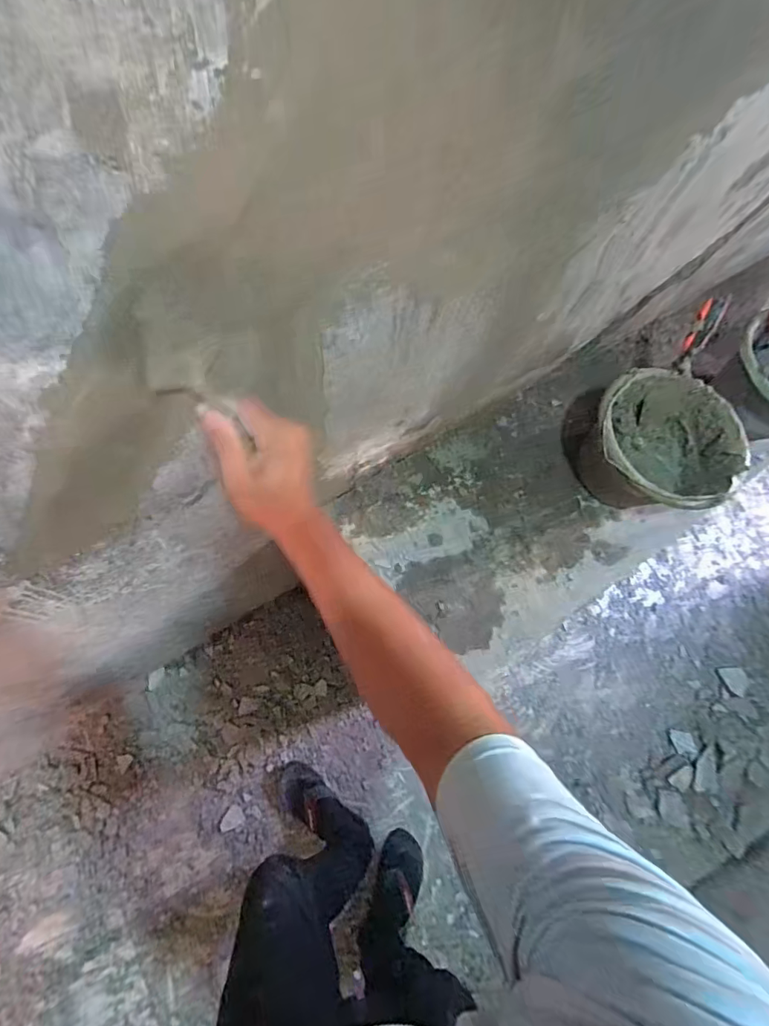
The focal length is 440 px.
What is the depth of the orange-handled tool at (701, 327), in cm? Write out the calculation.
Edge pixels: (729, 295), (680, 360)
True size across the view ≈ 14.2 cm
Size in pixels = √((729 − 680)² + (360 − 295)²) = 81 px
Depth = focal length × true size / size in pixels = 440 × 14.2 / 81 = 77.1 cm
